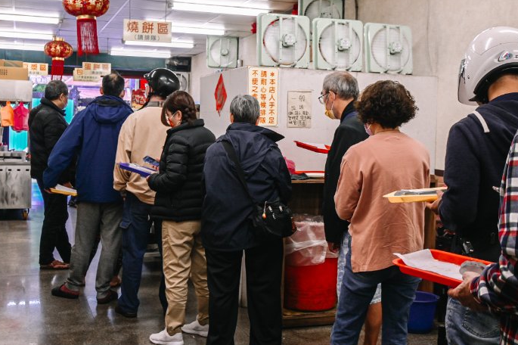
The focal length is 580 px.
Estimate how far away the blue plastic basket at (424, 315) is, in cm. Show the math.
Opposite edges: (425, 291), (419, 334)
Physical size ≈ 30.8 cm
Size in pixels = √((425 - 419)² + (334 - 291)²) = 43 px
Depth = focal length · physical size / size in pixels = 580 · 30.8 / 43 = 415.4 cm
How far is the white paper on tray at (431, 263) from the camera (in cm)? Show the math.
Opposite edges: (395, 254), (459, 271)
Physical size ≈ 21.1 cm
Size in pixels = √((459 - 395)² + (271 - 254)²) = 66 px
Depth = focal length · physical size / size in pixels = 580 · 21.1 / 66 = 185.4 cm
